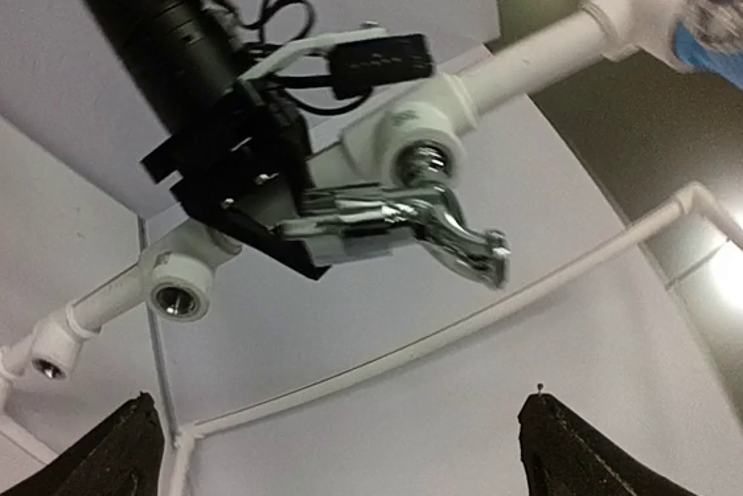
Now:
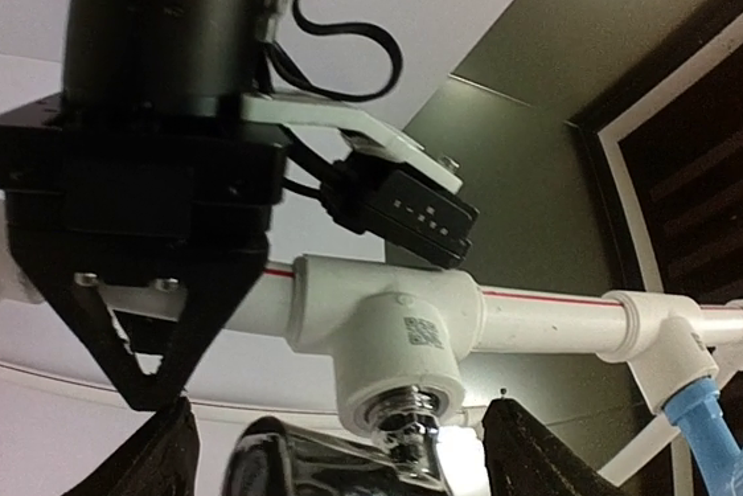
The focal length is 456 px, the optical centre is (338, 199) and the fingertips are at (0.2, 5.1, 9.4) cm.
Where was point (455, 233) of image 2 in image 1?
[408, 55]
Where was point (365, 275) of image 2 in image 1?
[373, 115]
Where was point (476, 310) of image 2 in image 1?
[450, 85]
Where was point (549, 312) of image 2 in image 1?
[516, 53]
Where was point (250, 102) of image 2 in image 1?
[242, 77]
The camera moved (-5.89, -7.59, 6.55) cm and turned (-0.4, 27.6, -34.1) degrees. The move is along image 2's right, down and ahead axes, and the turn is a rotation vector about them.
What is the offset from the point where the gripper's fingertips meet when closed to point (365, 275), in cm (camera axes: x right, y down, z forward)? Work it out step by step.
Match in image 1: (373, 115)
Lens distortion: small
With the camera's turn undone = (373, 115) rotated by (0.4, -27.6, 34.1) degrees = (204, 76)
Shift in y = 76 − 275 = -199 px
Pixels from centre = 76 − 199 = -123 px
Depth = (focal length × move down − pixels from centre × move ahead) ÷ shift = (456 × (-7.59) − (-123) × 6.55) ÷ (-199) = (-3461.04 − (-805.65)) ÷ (-199) = -2655.39 ÷ (-199) = 13.3 cm
Right of the camera = (x − centre x) × depth ÷ focal length = (365 − 338) × 13.3 ÷ 456 = 0.8 cm
Down from the camera = (y − centre y) × depth ÷ focal length = (275 − 199) × 13.3 ÷ 456 = 2.2 cm
Offset = (right, down, depth) − fingertips = (0.8, 2.2, 13.3) − (0.2, 5.1, 9.4) = (0.6, -2.9, 3.9) cm
If I closed now, would that point be between the fingertips? no
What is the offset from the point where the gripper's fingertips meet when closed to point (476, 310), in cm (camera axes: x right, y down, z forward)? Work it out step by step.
Match in image 1: (450, 85)
Lens distortion: small
With the camera's turn undone = (450, 85) rotated by (0.4, -27.6, 34.1) degrees = (284, 102)
Shift in y = 102 − 310 = -208 px
Pixels from centre = 102 − 199 = -97 px
Depth = (focal length × move down − pixels from centre × move ahead) ÷ shift = (456 × (-7.59) − (-97) × 6.55) ÷ (-208) = (-3461.04 − (-635.35)) ÷ (-208) = -2825.69 ÷ (-208) = 13.6 cm
Right of the camera ≈ 4.4 cm
Down from the camera ≈ 3.5 cm
Offset = (right, down, depth) − fingertips = (4.4, 3.5, 13.6) − (0.2, 5.1, 9.4) = (4.2, -1.6, 4.2) cm
If I closed now, would that point be between the fingertips? no
